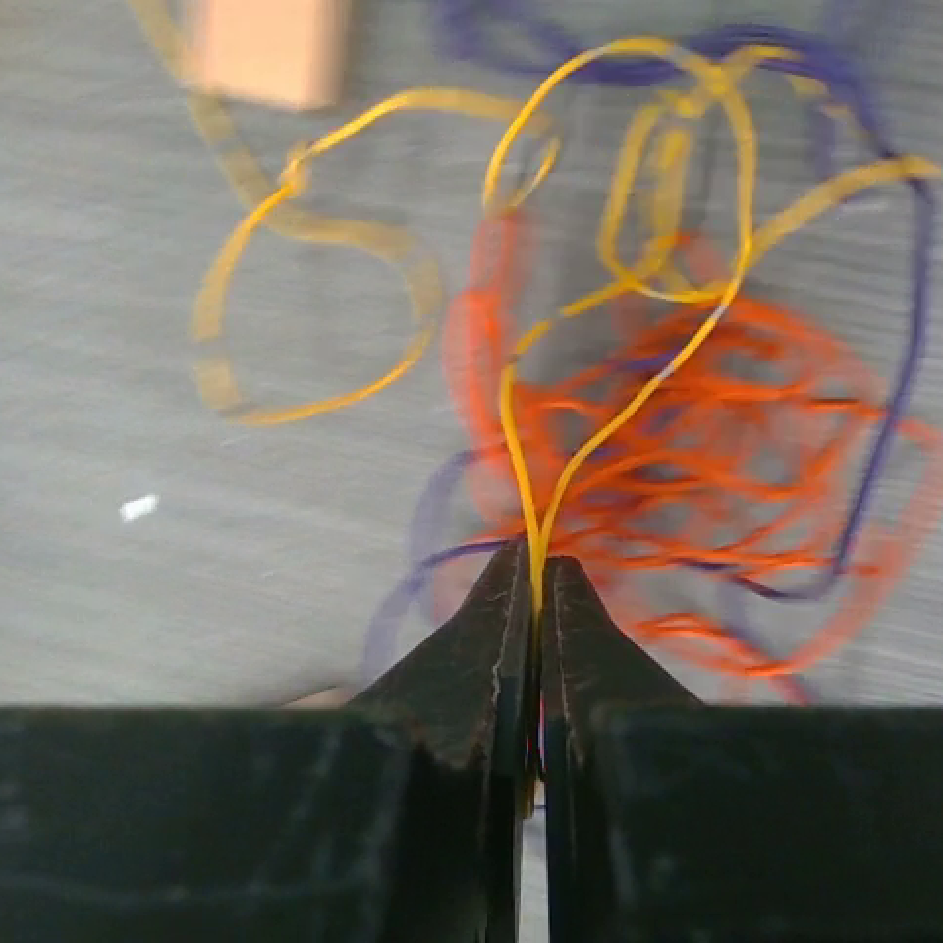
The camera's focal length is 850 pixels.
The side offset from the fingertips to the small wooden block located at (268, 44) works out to 1.9 in left.
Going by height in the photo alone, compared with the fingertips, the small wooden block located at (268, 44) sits higher.
